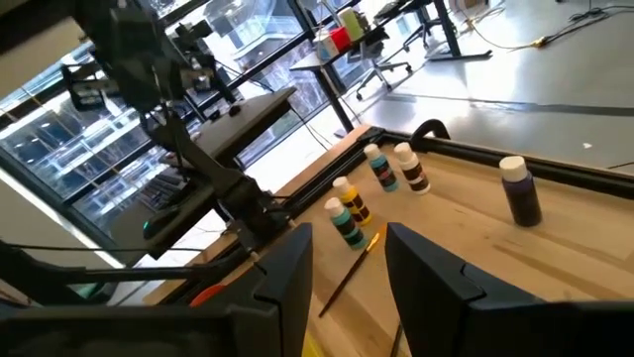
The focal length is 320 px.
Measured left/right from the fingertips, the dark bottle @ (518, 182) sits 8.9in to the right.
The along-axis distance from the fingertips to the dark bottle @ (518, 182) works out to 10.4in.
